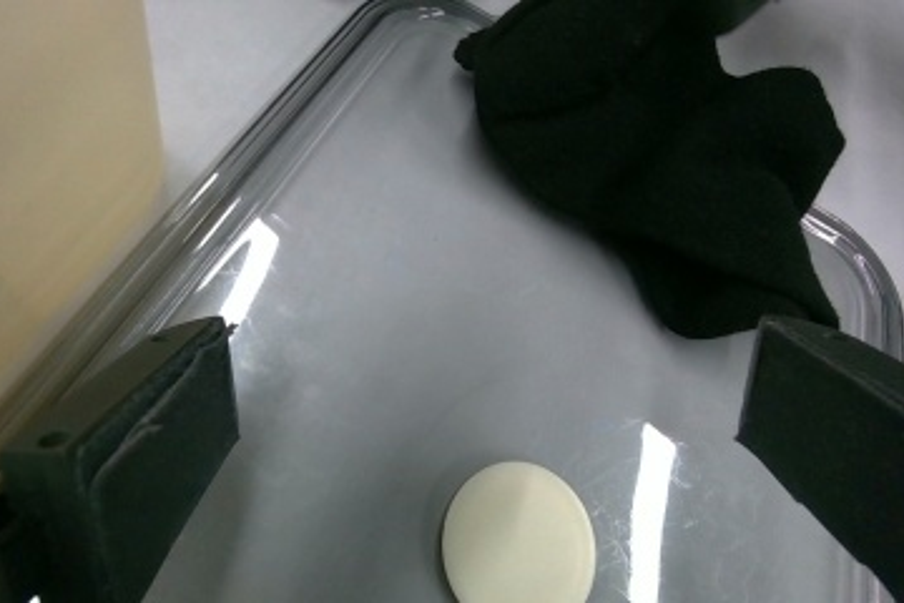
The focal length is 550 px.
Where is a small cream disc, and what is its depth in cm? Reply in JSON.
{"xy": [518, 531], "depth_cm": 11.7}
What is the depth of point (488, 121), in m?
0.16
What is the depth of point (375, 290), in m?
0.14
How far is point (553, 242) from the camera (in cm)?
15.8
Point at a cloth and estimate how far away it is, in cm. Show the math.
Position in the image: (669, 162)
Endpoints: (505, 169), (829, 169)
Size in the image = 829 - 505 = 324 px
Real size ≈ 9.1 cm
Distance = focal length × real size / size in the image = 550 × 9.1 / 324 = 15.4 cm
